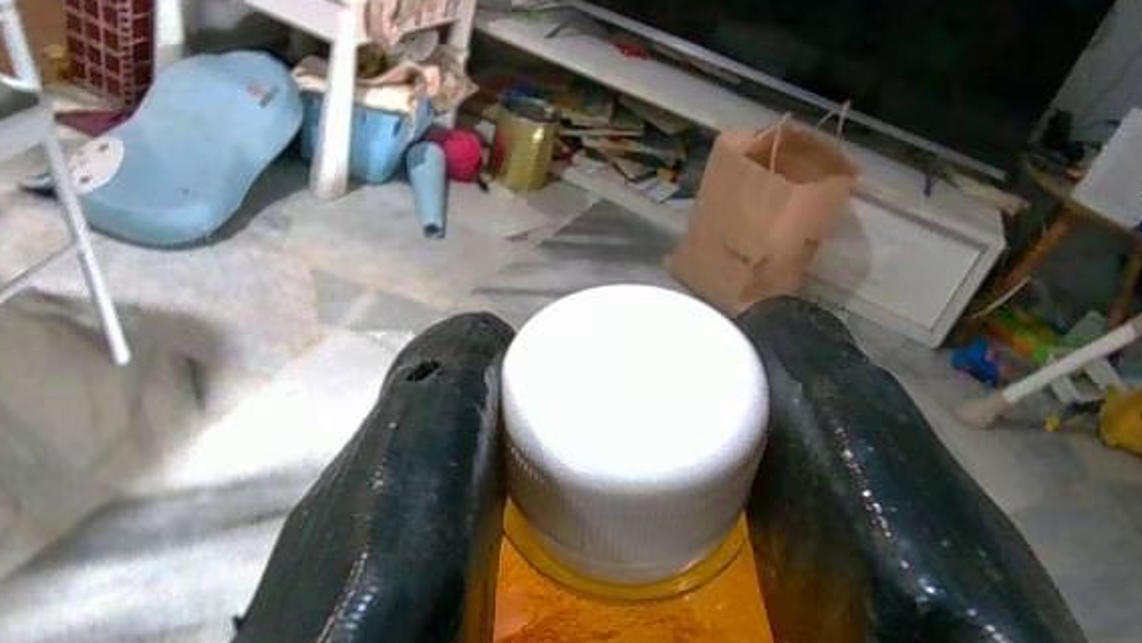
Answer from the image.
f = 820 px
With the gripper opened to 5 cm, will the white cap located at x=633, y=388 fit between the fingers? yes
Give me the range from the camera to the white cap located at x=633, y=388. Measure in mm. ~77 mm
